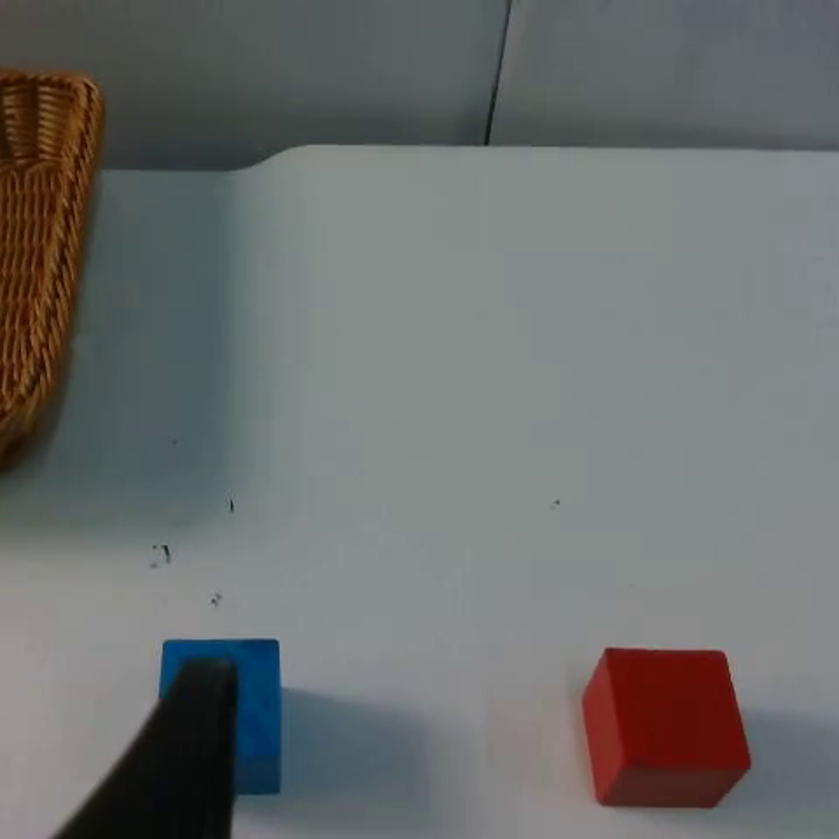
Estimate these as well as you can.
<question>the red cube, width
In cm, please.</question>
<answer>Around 6.4 cm</answer>
